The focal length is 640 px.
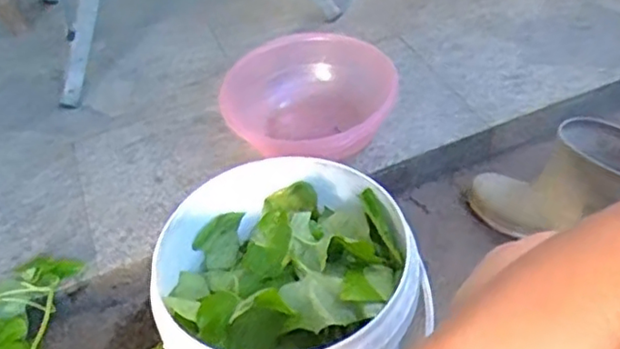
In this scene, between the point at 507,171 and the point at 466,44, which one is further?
the point at 466,44

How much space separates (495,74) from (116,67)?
684 millimetres

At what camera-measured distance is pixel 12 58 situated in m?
1.255

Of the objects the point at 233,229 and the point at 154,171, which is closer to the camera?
the point at 233,229

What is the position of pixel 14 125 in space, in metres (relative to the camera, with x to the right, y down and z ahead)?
(-0.515, -0.085, 1.119)

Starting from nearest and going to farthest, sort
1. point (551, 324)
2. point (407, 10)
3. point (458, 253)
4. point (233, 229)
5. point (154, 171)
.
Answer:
point (551, 324)
point (233, 229)
point (458, 253)
point (154, 171)
point (407, 10)

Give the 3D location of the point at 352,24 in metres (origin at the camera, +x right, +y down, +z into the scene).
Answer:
(0.081, -0.287, 1.226)

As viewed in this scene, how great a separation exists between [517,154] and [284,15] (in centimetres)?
54.2

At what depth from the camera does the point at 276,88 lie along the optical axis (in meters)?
1.012

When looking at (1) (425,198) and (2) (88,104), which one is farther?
(2) (88,104)

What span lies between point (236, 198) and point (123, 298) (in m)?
0.297

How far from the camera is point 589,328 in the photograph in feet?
0.867

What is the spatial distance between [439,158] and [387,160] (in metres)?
0.086

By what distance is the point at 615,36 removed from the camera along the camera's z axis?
3.795 feet

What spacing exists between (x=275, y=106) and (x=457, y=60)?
351 millimetres

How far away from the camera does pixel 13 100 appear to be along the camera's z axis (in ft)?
3.844

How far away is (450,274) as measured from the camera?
0.889 m

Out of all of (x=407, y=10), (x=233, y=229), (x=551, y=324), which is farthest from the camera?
(x=407, y=10)

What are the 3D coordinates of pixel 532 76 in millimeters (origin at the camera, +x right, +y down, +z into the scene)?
(367, -161, 1061)

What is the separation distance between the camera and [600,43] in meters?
1.142

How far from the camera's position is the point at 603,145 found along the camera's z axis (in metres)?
0.770

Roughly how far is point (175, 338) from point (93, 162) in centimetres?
55.0

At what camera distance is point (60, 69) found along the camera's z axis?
4.025 feet
